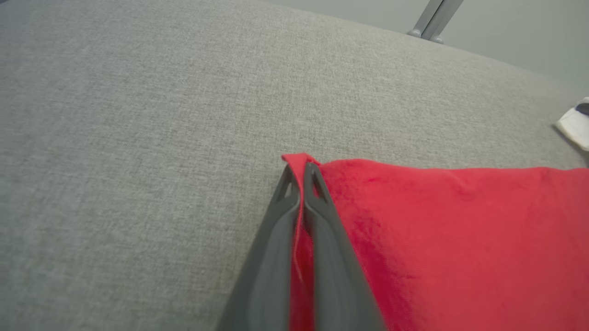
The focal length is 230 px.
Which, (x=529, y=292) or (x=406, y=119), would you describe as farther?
(x=406, y=119)

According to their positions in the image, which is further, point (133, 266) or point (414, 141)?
point (414, 141)

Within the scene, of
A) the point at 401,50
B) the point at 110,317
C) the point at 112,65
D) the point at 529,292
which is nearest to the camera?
the point at 110,317

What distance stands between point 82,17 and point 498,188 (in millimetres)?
330

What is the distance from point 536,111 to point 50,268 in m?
0.36

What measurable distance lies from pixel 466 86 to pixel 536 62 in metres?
0.68

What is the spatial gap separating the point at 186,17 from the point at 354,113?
0.16 meters

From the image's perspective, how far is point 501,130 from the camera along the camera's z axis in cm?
17.0

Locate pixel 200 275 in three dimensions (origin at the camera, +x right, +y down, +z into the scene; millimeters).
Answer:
(-38, 47, 88)

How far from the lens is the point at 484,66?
0.778 feet

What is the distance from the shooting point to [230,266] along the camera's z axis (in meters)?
0.09

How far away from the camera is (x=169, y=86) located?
0.14m

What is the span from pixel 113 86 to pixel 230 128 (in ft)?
0.26

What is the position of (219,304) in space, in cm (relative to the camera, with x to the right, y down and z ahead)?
(-2.9, 5.7, 8.5)

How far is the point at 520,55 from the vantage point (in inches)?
22.70

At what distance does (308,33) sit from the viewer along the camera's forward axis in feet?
0.66

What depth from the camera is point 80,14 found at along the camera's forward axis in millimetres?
173

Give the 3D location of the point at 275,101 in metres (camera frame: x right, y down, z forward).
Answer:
(-0.012, -0.036, 0.145)

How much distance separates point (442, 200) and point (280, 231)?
3.97 inches

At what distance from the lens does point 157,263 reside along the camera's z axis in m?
0.09

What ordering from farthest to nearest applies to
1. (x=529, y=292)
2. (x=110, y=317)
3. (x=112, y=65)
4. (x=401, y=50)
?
(x=401, y=50) → (x=112, y=65) → (x=529, y=292) → (x=110, y=317)

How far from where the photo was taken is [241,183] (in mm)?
111
